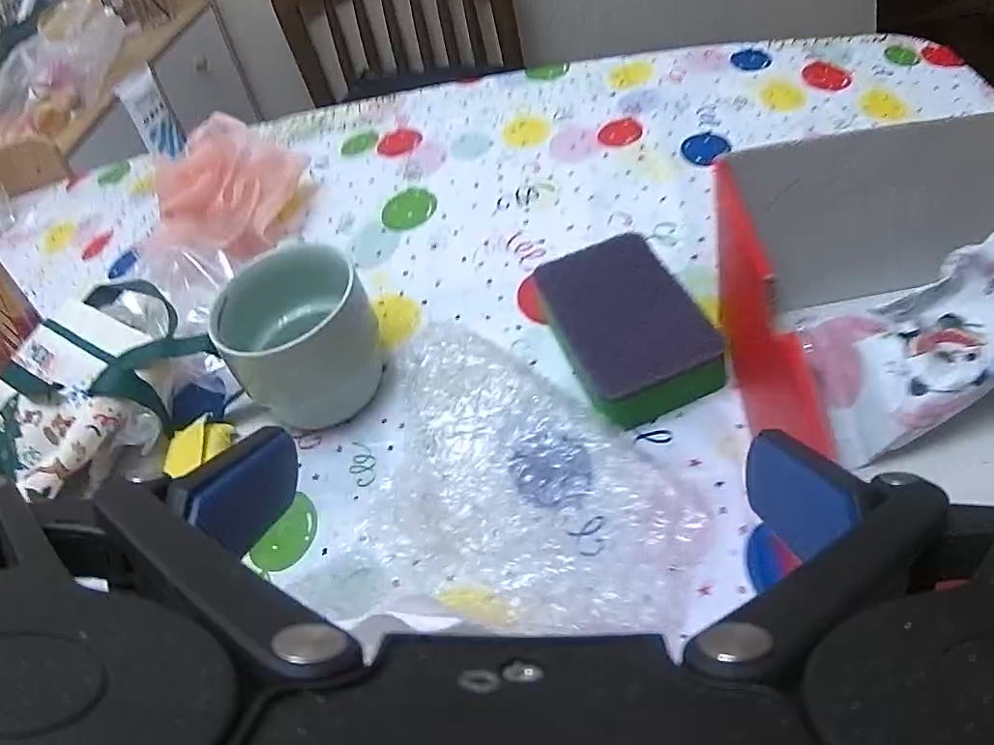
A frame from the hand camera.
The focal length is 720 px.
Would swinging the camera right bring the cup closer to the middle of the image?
no
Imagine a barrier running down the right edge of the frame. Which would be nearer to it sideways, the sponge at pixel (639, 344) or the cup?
the sponge
